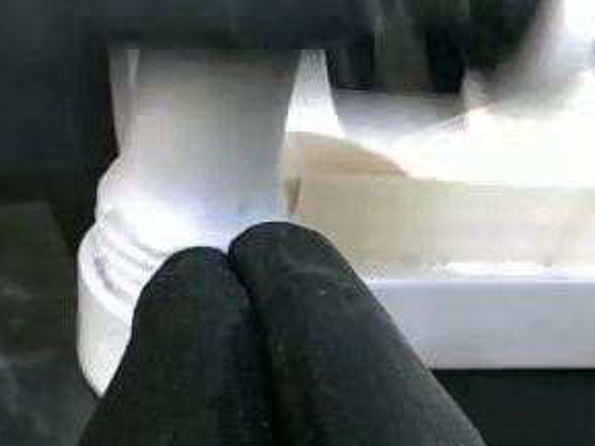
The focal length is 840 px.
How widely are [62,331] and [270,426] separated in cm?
22.0

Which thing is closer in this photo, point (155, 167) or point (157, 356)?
point (157, 356)

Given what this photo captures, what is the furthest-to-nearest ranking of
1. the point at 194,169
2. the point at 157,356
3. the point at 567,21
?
the point at 194,169 > the point at 567,21 > the point at 157,356

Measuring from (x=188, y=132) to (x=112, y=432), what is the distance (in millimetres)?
133

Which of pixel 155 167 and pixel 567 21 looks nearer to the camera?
pixel 567 21

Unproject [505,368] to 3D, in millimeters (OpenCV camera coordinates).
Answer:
(64, 46, 277)

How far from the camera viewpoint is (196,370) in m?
0.069

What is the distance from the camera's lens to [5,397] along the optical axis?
0.831ft

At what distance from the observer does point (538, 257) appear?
303 mm

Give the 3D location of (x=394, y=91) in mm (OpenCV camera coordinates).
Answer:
(19, -27, 172)

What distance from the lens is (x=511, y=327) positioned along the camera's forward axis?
25.9 cm

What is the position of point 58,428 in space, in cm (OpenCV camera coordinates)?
(-7.2, 6.2, 24.9)

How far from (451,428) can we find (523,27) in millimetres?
104

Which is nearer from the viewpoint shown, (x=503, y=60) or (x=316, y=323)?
(x=316, y=323)

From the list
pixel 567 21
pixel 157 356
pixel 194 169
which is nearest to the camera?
pixel 157 356

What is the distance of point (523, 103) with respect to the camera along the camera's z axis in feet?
0.537

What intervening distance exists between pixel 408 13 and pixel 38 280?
0.187m

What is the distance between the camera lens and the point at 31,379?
0.853 feet

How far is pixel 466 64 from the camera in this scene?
0.164 meters

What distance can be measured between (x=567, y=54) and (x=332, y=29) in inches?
1.73

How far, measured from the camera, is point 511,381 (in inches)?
11.14

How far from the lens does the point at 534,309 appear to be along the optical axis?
256mm

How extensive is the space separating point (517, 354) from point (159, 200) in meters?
0.122
